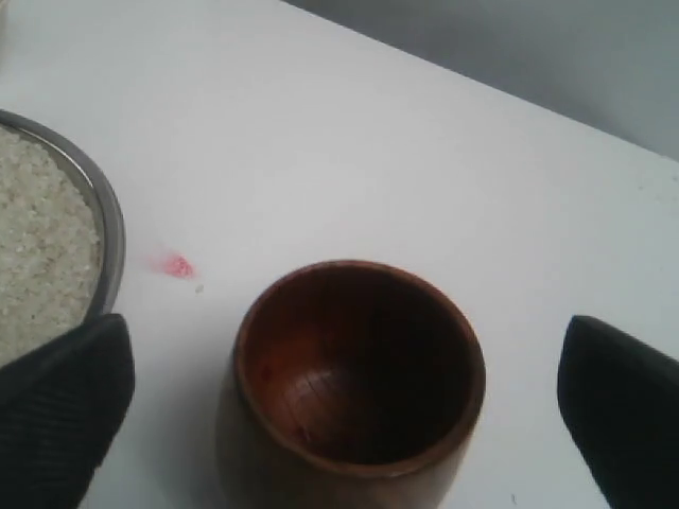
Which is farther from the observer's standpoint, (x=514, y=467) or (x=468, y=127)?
(x=468, y=127)

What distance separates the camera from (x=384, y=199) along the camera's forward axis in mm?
306

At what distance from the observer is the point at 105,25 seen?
0.40 m

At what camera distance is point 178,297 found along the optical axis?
23.8cm

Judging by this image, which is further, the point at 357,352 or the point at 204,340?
the point at 204,340

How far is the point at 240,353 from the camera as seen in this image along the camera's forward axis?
129 millimetres

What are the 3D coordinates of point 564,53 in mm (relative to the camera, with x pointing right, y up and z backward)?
(181, 144, -422)

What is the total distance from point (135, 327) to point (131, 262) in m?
0.04

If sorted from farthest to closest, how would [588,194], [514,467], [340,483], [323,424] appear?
[588,194] → [514,467] → [323,424] → [340,483]

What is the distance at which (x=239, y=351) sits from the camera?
0.13 meters

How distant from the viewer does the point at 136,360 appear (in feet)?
0.70

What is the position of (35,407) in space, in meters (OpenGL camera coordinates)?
(-0.043, -0.025, -0.075)

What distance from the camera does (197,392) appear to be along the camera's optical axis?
0.682 feet

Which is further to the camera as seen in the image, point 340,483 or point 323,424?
point 323,424

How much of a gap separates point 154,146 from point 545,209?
238mm

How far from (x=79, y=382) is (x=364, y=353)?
0.343ft

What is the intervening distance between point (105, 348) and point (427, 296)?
8.9 cm

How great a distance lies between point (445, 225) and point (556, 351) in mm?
89

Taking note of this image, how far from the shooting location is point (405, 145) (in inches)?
13.72

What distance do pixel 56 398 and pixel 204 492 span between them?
4.78 inches

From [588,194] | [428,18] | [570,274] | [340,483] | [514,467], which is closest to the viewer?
[340,483]

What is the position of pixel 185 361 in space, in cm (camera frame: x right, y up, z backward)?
(-6.3, -5.3, -21.6)

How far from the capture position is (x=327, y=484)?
0.12 meters
